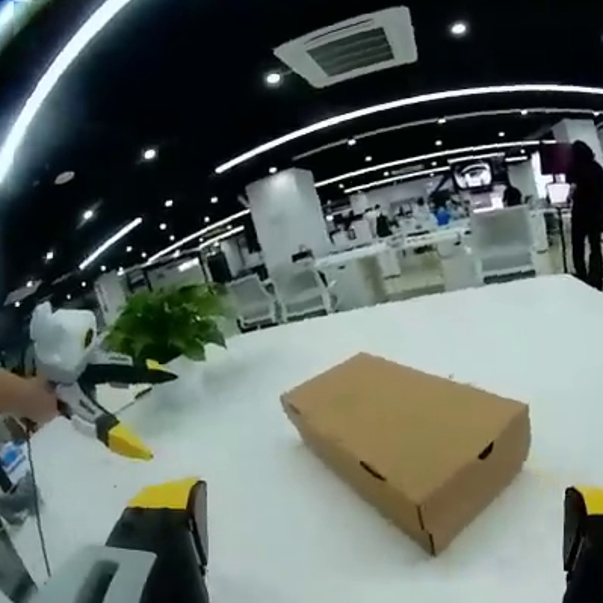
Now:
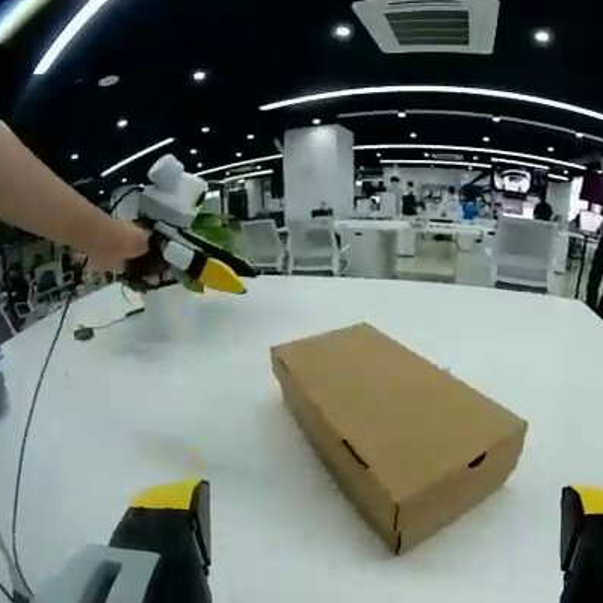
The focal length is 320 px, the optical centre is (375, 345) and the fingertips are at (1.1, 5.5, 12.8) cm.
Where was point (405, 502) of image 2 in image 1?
[425, 503]
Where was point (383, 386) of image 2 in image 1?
[388, 406]
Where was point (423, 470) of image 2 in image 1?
[437, 470]
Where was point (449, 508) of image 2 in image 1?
[470, 500]
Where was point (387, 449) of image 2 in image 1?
[401, 460]
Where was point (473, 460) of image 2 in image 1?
[482, 451]
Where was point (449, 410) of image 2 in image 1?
[452, 412]
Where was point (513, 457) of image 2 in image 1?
[523, 440]
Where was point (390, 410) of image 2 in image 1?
[398, 425]
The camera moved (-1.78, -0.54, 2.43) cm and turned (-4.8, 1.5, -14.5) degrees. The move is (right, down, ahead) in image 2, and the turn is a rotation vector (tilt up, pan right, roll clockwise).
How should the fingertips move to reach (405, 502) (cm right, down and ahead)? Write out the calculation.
Same point in image 1: (425, 503)
Lens distortion: too large to triangulate
Estimated depth ≈ 20.4 cm
Right of the camera ≈ 2.1 cm
Down from the camera ≈ 11.0 cm
Offset = (right, down, depth) - fingertips = (2.1, 11.0, 20.4) - (1.1, 5.5, 12.8) = (1.0, 5.5, 7.6) cm
Between the fingers? no
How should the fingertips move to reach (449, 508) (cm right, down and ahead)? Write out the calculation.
Same point in image 1: (470, 500)
Lens distortion: too large to triangulate
Estimated depth ≈ 25.2 cm
Right of the camera ≈ 6.6 cm
Down from the camera ≈ 14.5 cm
Offset = (right, down, depth) - fingertips = (6.6, 14.5, 25.2) - (1.1, 5.5, 12.8) = (5.5, 9.0, 12.4) cm
Between the fingers? no
